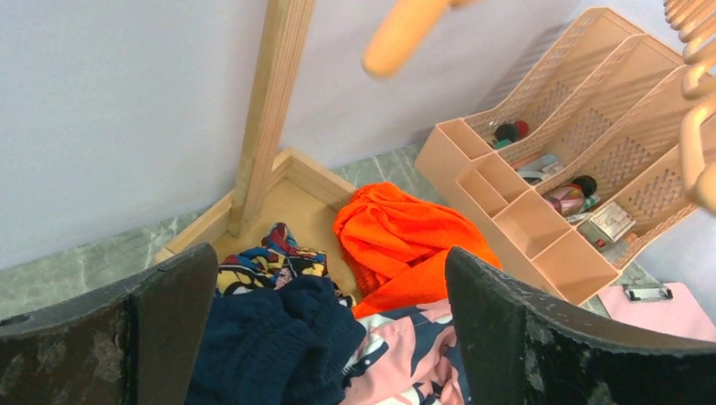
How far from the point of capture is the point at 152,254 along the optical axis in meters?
0.435

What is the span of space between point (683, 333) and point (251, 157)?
0.704 metres

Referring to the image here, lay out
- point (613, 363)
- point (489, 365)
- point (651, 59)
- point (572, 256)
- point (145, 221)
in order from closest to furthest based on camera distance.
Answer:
point (613, 363)
point (489, 365)
point (145, 221)
point (572, 256)
point (651, 59)

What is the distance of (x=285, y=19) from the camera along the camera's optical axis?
27.4cm

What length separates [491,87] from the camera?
29.33 inches

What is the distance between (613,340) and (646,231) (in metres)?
0.773

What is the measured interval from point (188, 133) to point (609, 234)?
65.4cm

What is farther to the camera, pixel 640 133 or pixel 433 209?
pixel 640 133

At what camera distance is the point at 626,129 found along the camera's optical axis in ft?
2.231

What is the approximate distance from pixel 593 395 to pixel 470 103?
0.734m

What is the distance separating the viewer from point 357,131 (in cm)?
59.8

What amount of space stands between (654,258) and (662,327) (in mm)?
169

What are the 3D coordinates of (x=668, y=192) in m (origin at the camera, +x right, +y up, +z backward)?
(0.514, 0.016, -0.662)

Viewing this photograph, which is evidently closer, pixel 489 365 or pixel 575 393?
pixel 575 393

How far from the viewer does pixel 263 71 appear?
30.0 cm

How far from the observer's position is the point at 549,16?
0.676 m

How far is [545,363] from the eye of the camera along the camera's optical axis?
0.246ft

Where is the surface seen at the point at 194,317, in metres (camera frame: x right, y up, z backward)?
(-0.053, -0.037, -0.125)

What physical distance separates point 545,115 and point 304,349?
0.705 m

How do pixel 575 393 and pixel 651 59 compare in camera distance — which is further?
pixel 651 59

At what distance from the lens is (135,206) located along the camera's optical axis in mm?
430

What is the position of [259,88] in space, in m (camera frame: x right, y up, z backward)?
(-0.078, 0.090, -0.309)

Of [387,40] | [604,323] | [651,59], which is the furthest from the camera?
[651,59]
